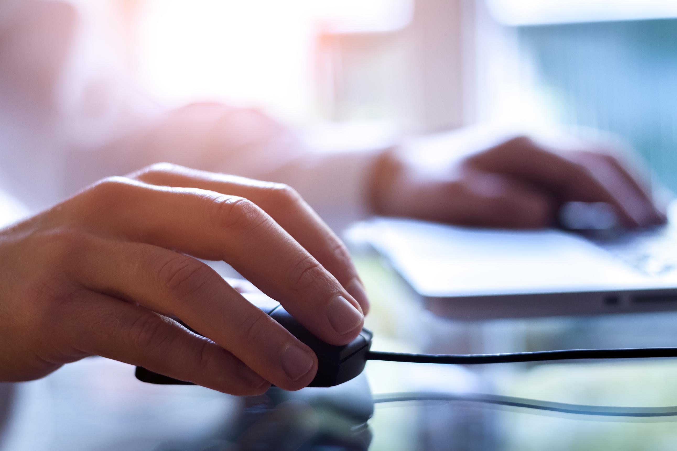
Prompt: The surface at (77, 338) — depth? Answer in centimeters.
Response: 31.4 cm

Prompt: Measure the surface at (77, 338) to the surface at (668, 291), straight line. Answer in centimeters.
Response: 30.9 cm

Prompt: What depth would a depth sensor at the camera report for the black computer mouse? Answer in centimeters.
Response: 29.8 cm

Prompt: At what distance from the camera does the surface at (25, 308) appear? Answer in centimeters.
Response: 32.2 cm

